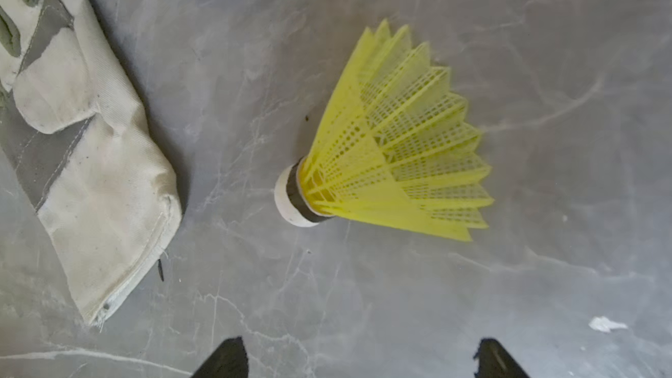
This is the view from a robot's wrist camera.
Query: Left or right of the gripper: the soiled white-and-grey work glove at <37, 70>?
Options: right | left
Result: left
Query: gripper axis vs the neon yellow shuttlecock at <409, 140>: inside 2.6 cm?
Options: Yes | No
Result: No
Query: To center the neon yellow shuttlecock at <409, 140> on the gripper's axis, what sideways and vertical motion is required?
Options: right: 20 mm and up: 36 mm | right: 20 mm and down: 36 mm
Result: right: 20 mm and up: 36 mm
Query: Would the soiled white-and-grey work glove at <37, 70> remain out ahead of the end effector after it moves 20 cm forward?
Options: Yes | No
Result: No
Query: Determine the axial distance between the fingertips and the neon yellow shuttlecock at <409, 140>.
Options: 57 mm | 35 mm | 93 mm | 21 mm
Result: 57 mm
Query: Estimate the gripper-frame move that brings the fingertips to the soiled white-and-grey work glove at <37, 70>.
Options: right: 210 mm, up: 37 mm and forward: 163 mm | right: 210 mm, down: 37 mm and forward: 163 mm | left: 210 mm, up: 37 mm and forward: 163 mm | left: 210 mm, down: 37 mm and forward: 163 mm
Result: left: 210 mm, up: 37 mm and forward: 163 mm
